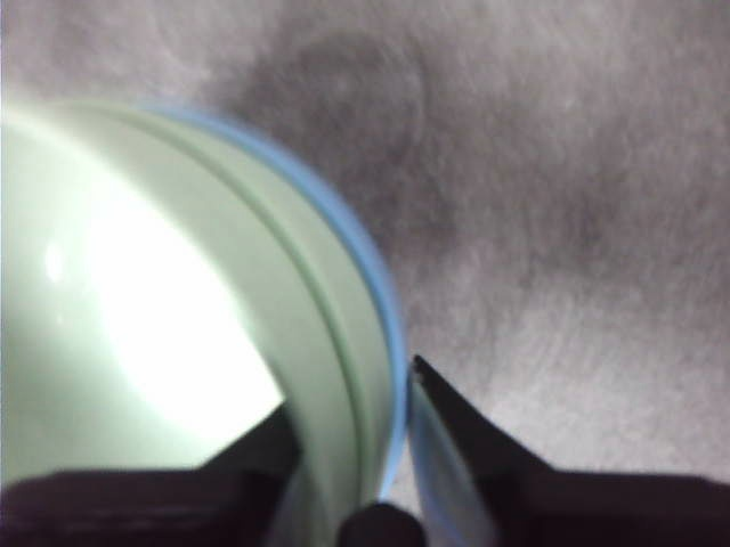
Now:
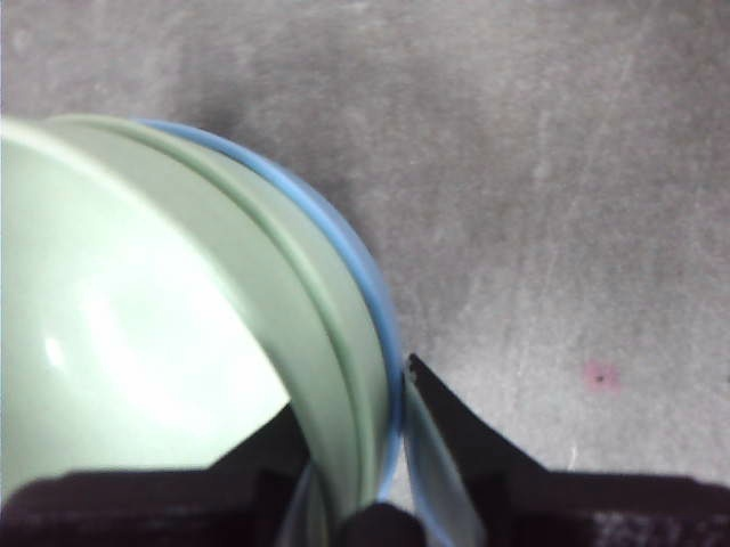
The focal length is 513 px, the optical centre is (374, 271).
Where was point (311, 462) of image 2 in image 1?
on the gripper
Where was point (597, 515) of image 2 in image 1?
on the gripper
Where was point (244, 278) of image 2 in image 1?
moved
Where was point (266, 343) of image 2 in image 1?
moved
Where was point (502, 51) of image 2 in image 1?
out of view
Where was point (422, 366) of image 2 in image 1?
on the gripper
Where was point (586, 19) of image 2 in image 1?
out of view
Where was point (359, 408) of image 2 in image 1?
moved
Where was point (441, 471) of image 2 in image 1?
on the gripper
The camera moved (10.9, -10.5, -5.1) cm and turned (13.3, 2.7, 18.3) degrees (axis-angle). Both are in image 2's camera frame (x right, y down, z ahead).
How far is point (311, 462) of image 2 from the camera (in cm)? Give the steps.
Match in image 1: it moves with the camera, so can't triangulate
Depth by eye ≈ 8.4 cm
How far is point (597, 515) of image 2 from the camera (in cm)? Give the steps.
Match in image 1: it moves with the camera, so can't triangulate
Depth by eye ≈ 5.3 cm
